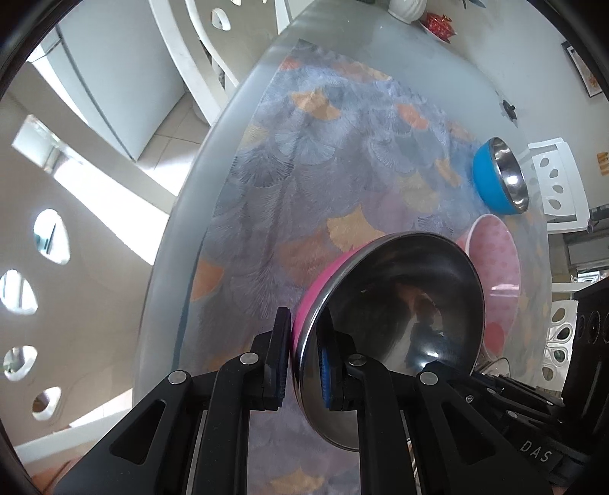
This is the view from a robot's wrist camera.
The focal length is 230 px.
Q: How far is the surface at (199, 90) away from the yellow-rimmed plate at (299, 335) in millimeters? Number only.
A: No yellow-rimmed plate in this image.
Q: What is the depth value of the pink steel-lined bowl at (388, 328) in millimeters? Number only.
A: 143
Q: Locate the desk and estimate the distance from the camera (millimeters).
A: (267, 160), 182mm
